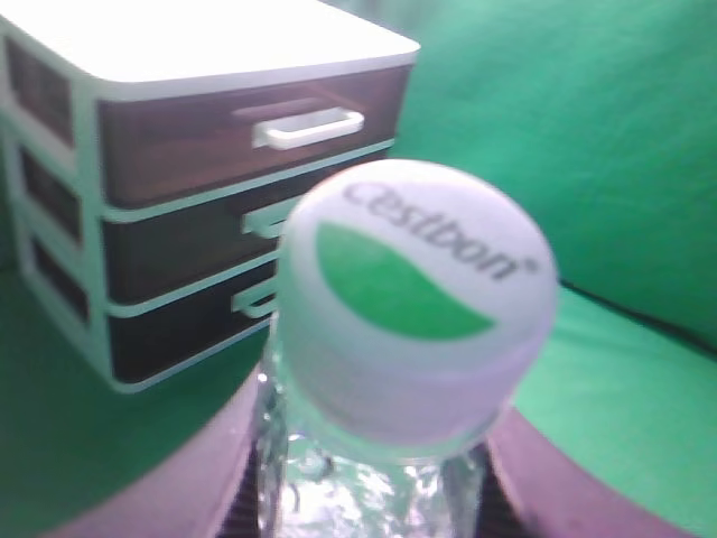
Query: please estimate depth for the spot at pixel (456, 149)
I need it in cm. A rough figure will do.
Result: 79
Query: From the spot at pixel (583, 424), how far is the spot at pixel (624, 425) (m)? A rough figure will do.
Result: 0.05
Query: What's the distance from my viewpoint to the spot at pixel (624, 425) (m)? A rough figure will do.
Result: 0.59
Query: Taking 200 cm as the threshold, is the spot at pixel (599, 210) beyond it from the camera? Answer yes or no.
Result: no
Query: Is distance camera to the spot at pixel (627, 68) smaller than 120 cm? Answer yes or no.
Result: yes
